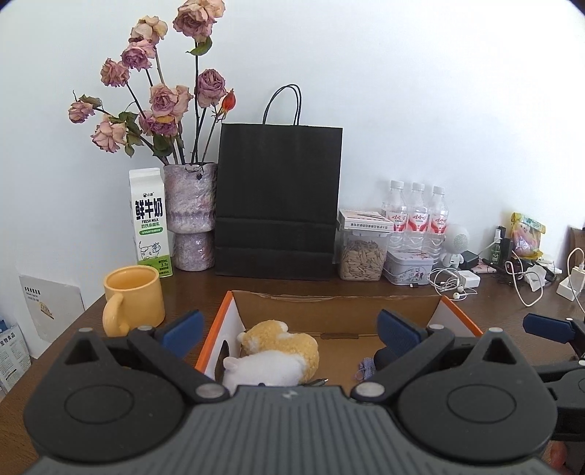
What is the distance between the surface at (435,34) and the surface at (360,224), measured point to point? Around 0.628 m.
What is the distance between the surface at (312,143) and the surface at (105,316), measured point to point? Around 0.475 m.
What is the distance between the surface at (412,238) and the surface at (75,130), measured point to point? Around 1.021 m.
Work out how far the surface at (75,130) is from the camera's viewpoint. Around 0.584 m.
